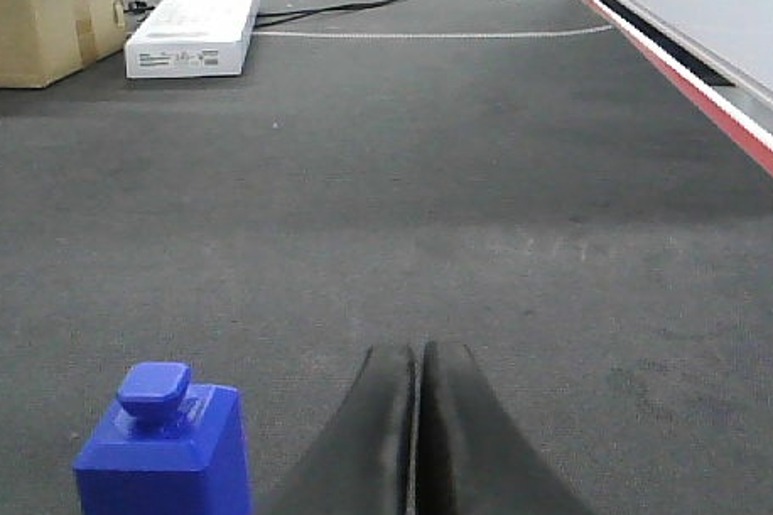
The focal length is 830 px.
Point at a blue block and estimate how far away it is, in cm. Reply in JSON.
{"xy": [162, 463], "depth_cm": 27.5}
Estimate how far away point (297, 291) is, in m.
0.530
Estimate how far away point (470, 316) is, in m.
0.496
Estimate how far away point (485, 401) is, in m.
0.106
